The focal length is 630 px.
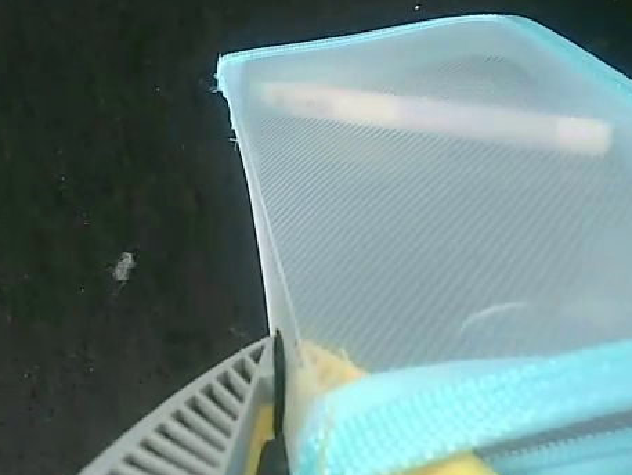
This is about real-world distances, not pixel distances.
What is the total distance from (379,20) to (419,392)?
21.1cm

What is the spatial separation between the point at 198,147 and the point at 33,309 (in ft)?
0.324

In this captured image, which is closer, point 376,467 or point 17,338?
point 376,467

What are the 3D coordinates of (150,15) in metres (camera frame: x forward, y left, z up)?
(0.271, 0.069, 0.092)

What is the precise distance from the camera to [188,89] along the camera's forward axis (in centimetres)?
27.2

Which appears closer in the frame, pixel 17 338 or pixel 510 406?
pixel 510 406

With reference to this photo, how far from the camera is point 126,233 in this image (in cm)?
27.4

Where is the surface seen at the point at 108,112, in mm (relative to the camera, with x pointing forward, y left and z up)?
(272, 87, 52)

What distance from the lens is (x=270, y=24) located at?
0.271 metres

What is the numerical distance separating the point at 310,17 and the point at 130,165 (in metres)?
0.099

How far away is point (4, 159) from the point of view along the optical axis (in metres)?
0.273

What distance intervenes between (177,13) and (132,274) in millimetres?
111

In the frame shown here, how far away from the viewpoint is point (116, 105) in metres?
0.272

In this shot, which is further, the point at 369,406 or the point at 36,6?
the point at 36,6

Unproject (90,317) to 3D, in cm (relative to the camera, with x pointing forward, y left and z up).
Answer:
(27.5, 9.7, -3.5)

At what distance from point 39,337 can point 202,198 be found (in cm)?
9.2

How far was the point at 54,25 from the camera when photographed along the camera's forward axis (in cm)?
27.1

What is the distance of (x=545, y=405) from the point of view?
9.5cm

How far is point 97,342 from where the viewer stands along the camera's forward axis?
275mm

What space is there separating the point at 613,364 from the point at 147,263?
21.3 centimetres

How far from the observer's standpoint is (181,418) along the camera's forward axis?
0.108m
